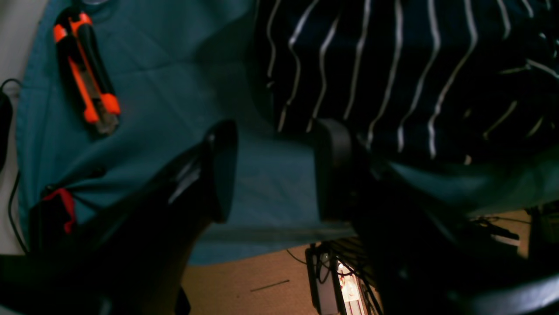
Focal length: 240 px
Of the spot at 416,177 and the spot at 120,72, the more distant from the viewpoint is the spot at 120,72.
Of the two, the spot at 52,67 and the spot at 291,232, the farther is the spot at 52,67.
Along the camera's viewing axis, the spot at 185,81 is 249 millimeters out.
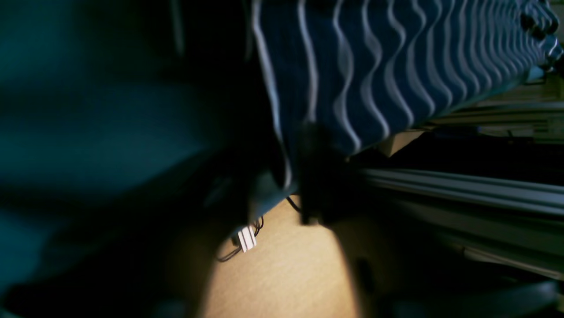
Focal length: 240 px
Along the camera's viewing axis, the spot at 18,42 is 62 millimeters out.
